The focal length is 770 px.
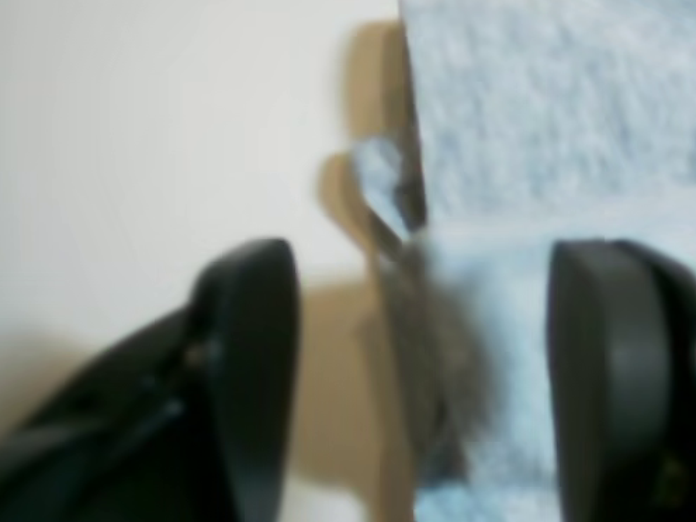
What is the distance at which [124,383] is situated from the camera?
0.295 ft

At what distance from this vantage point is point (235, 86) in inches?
8.05

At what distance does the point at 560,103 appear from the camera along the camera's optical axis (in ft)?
0.541

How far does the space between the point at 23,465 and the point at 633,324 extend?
63 mm

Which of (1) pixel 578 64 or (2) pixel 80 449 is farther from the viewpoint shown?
(1) pixel 578 64

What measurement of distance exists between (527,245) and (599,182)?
0.076ft

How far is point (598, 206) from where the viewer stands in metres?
0.168

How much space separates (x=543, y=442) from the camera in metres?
0.156

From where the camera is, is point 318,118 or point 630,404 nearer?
point 630,404

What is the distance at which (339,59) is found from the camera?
0.648 ft

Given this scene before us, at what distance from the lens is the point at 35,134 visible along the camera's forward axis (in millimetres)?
218

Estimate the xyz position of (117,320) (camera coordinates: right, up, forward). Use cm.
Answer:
(-6.1, -1.6, 21.2)

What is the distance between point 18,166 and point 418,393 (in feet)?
0.410

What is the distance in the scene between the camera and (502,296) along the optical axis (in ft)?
0.523

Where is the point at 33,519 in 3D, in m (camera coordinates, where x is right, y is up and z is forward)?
(-0.028, -0.023, 0.070)

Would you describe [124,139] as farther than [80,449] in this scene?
Yes

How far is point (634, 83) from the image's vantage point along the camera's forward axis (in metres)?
0.164

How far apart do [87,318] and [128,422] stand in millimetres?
139

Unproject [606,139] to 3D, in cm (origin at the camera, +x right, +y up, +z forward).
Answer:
(5.7, 2.7, 16.6)

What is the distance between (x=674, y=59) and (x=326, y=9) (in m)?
0.086

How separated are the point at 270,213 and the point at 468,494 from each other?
0.086 m
